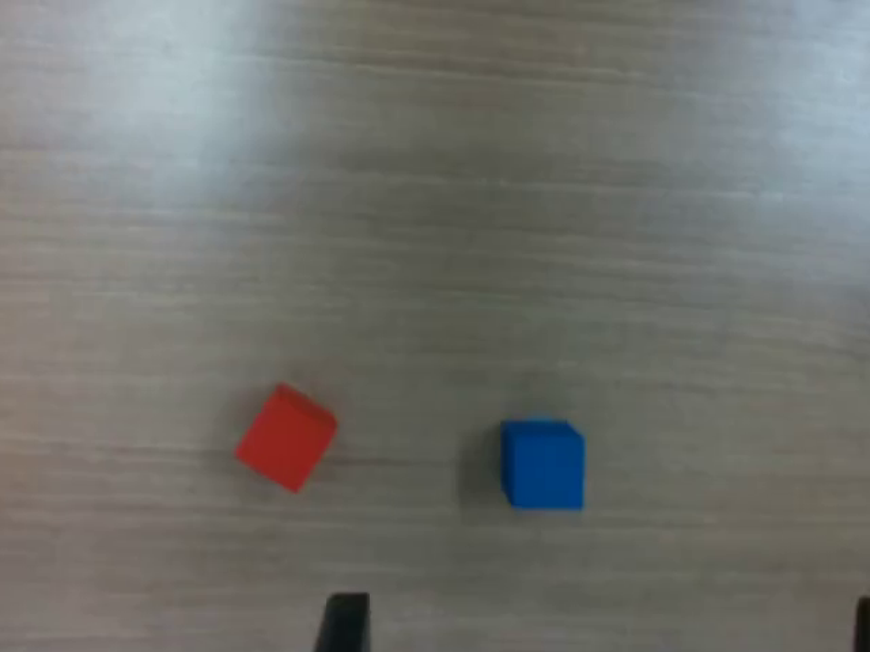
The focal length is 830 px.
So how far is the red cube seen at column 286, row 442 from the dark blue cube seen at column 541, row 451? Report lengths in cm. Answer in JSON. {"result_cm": 8.7}
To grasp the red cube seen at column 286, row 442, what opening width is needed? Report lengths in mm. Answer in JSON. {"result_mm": 25}
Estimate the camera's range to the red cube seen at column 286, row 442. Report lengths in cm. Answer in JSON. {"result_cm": 28.0}
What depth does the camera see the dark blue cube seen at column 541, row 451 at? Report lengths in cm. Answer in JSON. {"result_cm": 28.7}
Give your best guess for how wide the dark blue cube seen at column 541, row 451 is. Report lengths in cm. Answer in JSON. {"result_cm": 2.9}
